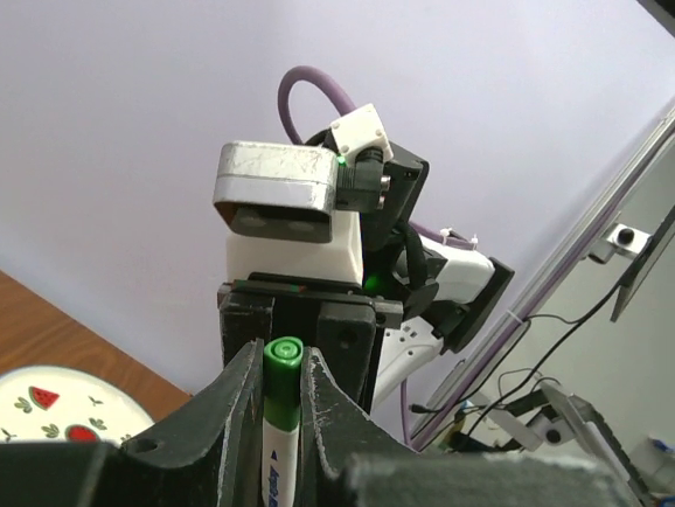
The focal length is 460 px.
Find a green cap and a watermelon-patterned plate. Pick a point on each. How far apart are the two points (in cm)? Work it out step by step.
Green cap: at (282, 361), depth ≈ 13.1 cm
Watermelon-patterned plate: at (48, 403), depth ≈ 50.9 cm
Offset in the image plane ≈ 30.7 cm
Depth offset = 50.9 − 13.1 = 37.8 cm
Distance = √(offset in the image plane² + depth offset²) = √(30.7² + 37.8²) = 48.7 cm
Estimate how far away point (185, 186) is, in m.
0.749
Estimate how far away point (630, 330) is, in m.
2.375
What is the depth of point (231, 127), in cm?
73.4
